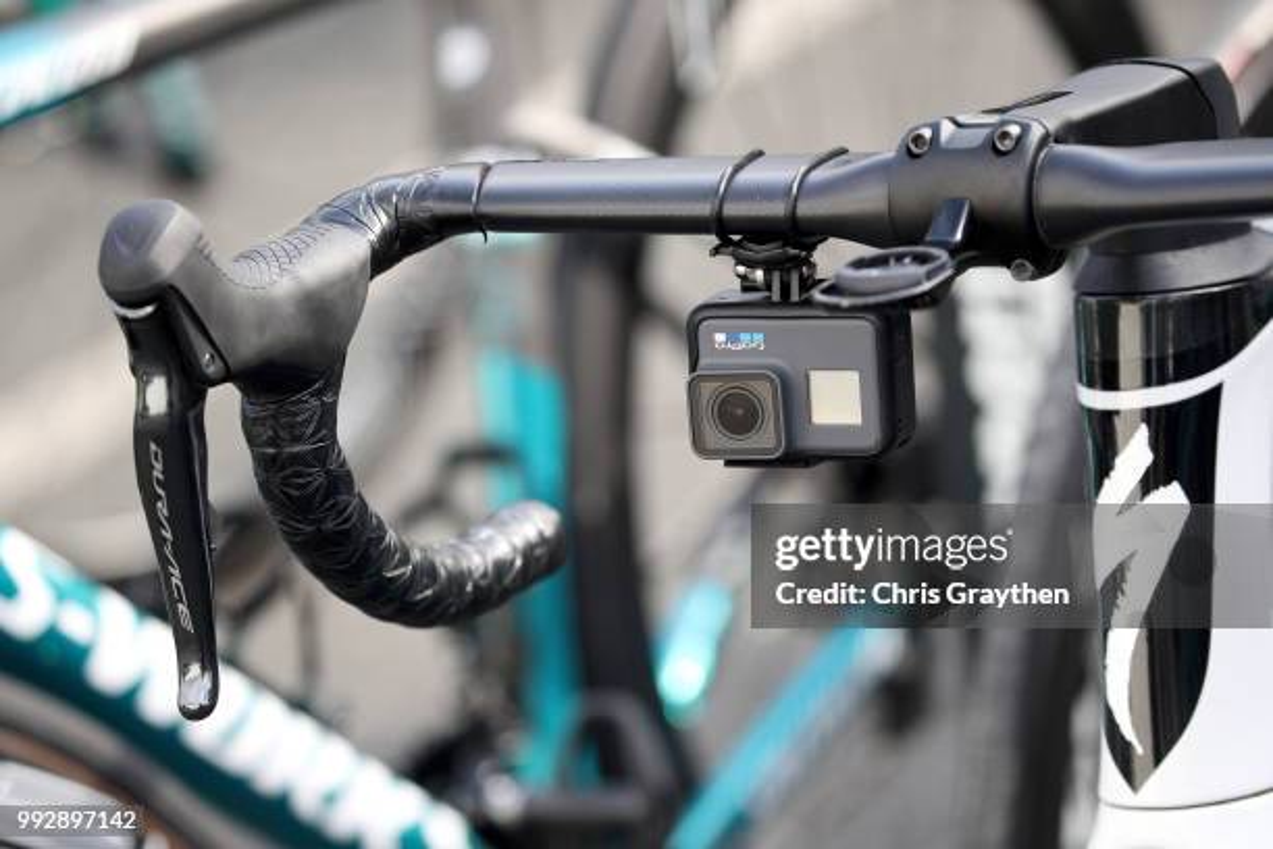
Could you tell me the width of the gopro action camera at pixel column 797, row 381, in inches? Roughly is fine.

That'd be about 3 inches.

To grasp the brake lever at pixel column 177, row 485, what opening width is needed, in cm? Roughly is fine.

It measures about 2 centimeters.

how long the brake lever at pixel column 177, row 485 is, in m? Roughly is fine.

I'd guess 0.13 meters.

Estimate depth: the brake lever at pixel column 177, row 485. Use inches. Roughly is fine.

The brake lever at pixel column 177, row 485 sits about 40 inches away.

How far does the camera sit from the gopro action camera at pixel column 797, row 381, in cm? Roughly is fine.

105 centimeters.

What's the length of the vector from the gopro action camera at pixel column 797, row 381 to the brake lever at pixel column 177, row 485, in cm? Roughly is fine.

About 19 centimeters apart.

